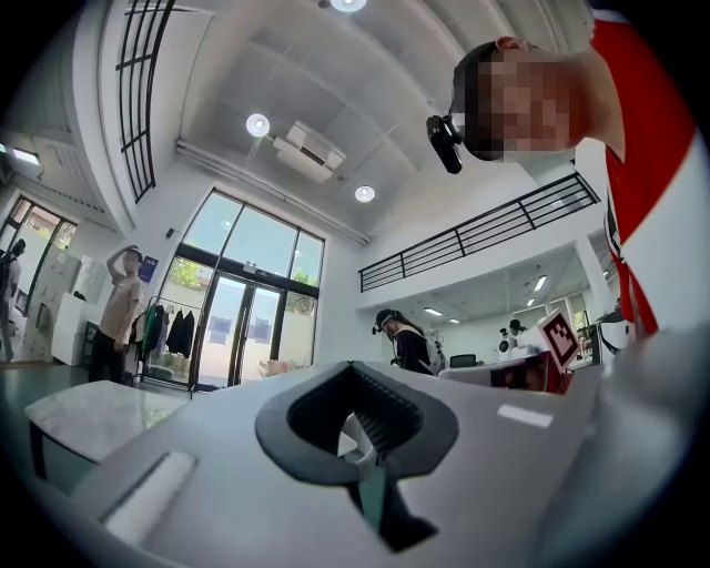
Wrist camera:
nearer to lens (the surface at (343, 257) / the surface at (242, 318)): the surface at (242, 318)
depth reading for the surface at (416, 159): 435 centimeters
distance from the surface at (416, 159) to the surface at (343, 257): 396 centimeters
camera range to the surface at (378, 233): 558 centimeters
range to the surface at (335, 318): 450 centimeters
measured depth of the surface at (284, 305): 386 centimeters
